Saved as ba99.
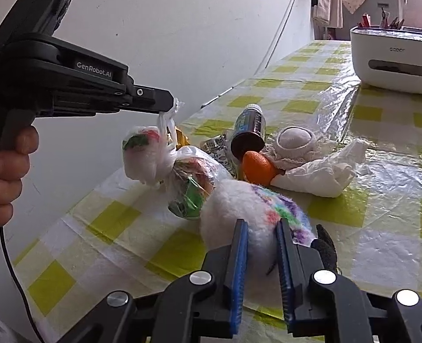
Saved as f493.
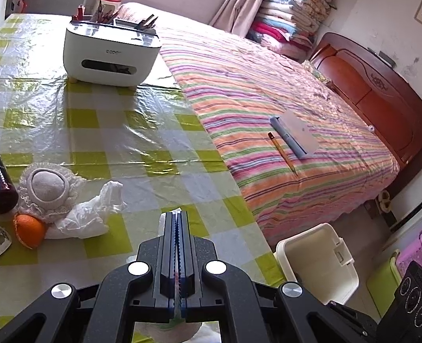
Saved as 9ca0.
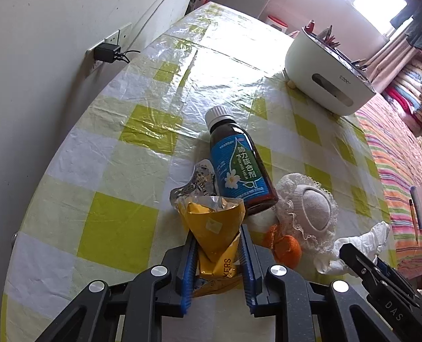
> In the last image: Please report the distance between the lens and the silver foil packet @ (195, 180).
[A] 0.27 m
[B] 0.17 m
B
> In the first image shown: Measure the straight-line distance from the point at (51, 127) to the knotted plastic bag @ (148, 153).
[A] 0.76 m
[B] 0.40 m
B
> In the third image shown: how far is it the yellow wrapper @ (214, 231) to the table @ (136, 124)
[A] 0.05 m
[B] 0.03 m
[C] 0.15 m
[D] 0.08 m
C
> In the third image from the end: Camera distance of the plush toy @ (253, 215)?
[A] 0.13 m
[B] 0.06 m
A
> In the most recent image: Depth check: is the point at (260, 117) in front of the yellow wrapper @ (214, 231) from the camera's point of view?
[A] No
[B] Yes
A
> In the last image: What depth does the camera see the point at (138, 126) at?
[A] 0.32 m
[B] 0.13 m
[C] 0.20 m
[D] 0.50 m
C
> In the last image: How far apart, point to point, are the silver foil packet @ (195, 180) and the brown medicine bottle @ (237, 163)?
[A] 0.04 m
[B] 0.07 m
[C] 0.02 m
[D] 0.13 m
A
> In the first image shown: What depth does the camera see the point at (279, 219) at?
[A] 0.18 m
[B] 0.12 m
B
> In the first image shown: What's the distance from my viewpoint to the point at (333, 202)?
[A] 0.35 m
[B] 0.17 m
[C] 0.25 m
C
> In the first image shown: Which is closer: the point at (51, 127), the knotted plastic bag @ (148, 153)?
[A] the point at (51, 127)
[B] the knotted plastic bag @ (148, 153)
B
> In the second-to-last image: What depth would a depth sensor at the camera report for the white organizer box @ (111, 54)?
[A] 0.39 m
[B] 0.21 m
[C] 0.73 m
A
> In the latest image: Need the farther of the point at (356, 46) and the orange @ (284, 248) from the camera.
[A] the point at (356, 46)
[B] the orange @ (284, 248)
A
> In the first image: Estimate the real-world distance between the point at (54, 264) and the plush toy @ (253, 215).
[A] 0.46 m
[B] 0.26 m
B
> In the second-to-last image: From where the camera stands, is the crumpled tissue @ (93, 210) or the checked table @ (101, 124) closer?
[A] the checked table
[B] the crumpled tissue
B
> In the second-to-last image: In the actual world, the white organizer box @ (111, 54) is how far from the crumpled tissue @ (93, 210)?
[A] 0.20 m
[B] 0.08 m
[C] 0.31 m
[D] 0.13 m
C
